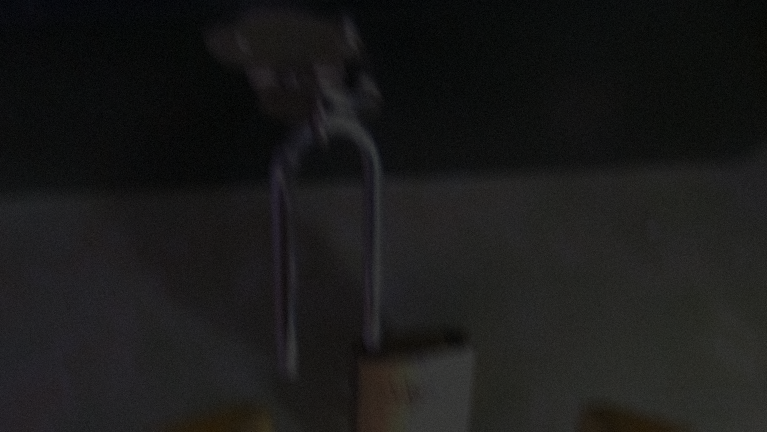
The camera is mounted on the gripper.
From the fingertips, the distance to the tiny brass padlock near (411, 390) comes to 0.026 m.
